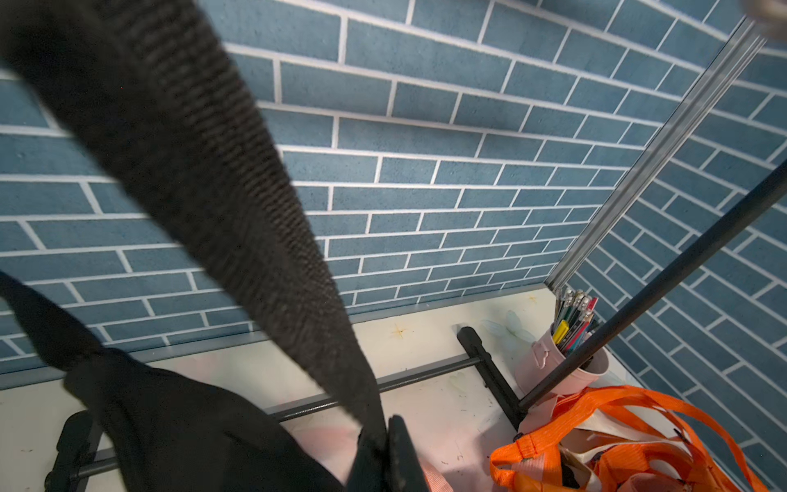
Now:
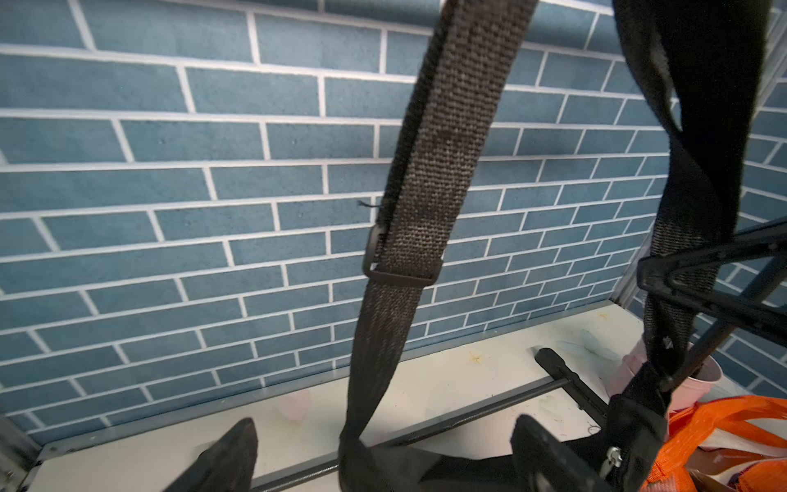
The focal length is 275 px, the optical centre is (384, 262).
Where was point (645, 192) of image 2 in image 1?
[589, 183]
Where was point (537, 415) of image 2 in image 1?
[442, 392]
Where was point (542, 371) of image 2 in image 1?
[460, 348]
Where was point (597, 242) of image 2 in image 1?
[537, 227]
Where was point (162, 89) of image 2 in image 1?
out of view
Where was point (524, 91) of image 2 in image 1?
[464, 47]
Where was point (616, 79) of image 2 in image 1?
[570, 51]
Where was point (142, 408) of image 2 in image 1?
[13, 360]
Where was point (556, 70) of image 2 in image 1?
[503, 27]
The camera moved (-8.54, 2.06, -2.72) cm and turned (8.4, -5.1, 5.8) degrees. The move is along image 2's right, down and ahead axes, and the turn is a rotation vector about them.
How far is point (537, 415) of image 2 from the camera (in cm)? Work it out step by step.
In image 1: (442, 392)
Lens distortion: small, but non-square pixels can throw off triangulation
Estimated depth ~ 44.6 cm
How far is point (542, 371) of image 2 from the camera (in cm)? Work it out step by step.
In image 1: (460, 348)
Lens distortion: small, but non-square pixels can throw off triangulation
Estimated depth ~ 51.7 cm
